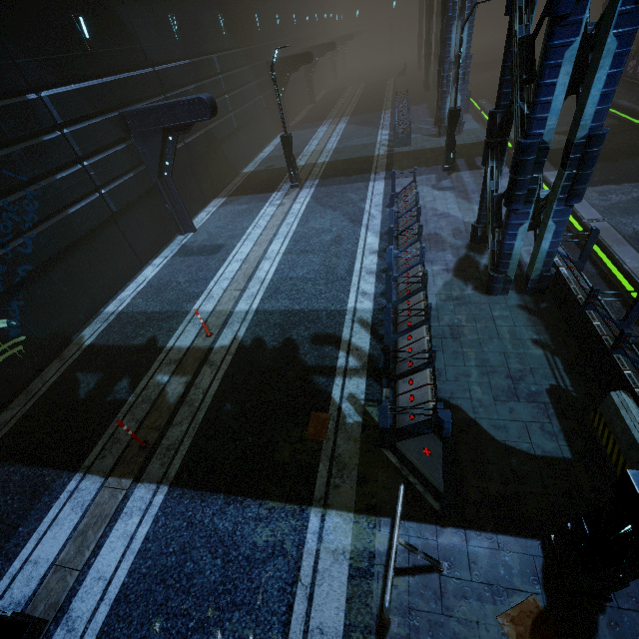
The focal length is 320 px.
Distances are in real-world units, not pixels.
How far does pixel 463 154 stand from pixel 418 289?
12.5 meters

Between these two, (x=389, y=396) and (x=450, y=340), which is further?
(x=450, y=340)

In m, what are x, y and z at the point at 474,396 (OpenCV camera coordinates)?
(3.08, 1.53, 6.34)

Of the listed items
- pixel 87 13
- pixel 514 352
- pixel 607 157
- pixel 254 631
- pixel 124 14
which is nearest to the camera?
pixel 254 631

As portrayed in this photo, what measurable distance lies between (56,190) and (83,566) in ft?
32.3

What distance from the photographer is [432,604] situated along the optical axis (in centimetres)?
424

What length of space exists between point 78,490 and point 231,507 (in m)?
3.30

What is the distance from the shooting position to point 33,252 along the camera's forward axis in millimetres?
8953

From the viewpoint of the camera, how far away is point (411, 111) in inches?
995

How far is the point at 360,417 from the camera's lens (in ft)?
21.1

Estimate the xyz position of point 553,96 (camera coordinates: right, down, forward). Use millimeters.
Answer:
(3970, -3784, 5418)

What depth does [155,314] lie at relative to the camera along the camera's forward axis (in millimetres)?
10430

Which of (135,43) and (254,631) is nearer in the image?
(254,631)

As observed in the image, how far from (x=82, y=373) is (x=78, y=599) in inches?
220

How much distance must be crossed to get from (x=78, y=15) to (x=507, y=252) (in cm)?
1488

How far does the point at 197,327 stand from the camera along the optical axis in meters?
9.54

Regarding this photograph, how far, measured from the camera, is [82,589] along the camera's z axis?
5.08 metres

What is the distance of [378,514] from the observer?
16.8 feet

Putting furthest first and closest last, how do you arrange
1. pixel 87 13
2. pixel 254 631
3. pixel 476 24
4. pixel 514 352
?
pixel 476 24
pixel 87 13
pixel 514 352
pixel 254 631

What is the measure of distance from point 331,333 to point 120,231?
9.48 m

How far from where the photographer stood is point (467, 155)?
16125 mm

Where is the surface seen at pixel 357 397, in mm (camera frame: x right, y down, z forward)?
(816, 1664, 6781)

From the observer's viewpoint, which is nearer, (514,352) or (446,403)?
(446,403)
